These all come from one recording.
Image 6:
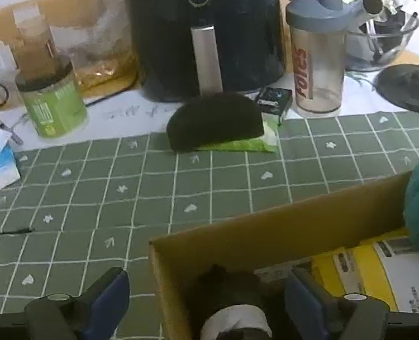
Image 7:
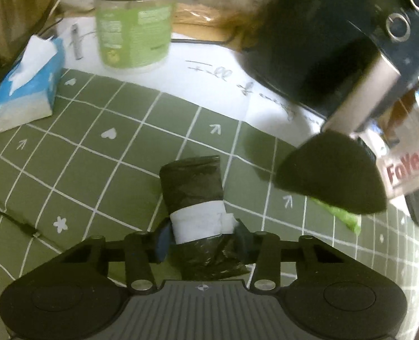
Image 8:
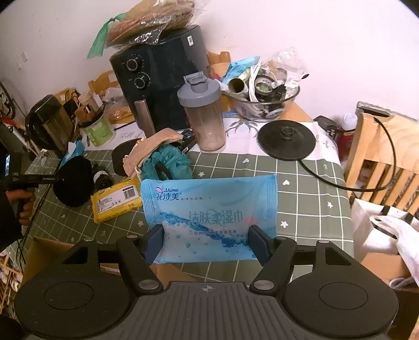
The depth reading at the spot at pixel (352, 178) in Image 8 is 35.9 centimeters.
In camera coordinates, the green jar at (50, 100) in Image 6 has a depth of 59.3 centimeters.
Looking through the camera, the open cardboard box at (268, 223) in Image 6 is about 25.1 centimeters away.
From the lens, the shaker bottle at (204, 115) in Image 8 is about 37.8 centimeters away.
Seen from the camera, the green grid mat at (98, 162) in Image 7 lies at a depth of 16.4 centimeters.
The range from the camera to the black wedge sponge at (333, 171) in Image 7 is 15.7 centimeters.
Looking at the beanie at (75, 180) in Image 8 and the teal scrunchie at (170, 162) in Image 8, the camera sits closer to the teal scrunchie.
